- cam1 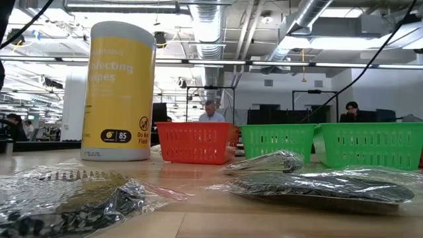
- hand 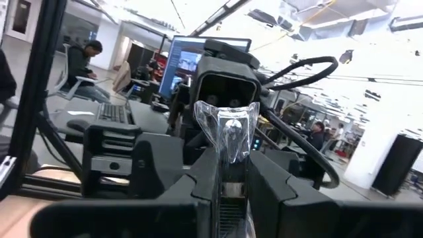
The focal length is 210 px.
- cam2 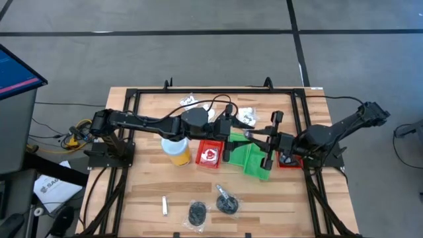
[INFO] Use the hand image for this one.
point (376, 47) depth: 4.62m.
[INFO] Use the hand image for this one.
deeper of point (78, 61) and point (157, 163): Point (78, 61).
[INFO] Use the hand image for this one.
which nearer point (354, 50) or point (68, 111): Point (68, 111).
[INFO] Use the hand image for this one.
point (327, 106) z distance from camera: 5.43m.
